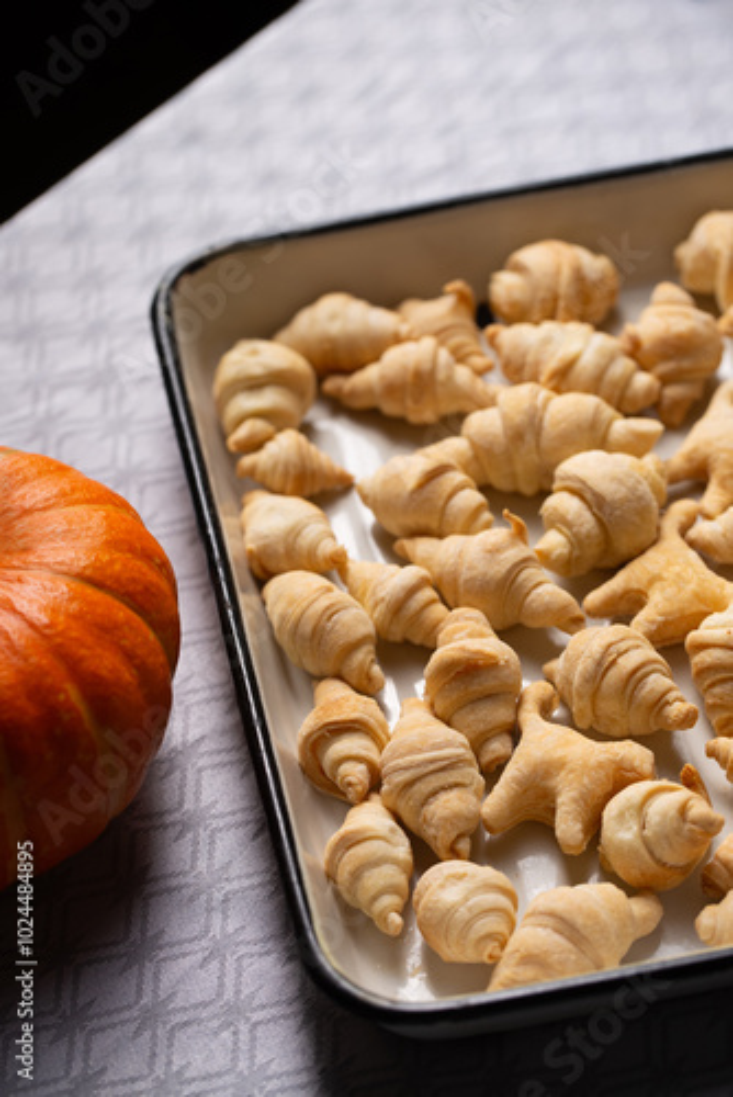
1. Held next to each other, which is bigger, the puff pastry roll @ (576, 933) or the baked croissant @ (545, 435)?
the baked croissant
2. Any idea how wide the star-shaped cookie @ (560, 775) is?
2.3 inches
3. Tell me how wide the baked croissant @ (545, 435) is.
1.6 inches
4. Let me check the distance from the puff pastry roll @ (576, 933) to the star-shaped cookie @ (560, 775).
2.4 inches
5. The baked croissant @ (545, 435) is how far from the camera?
30.5 inches
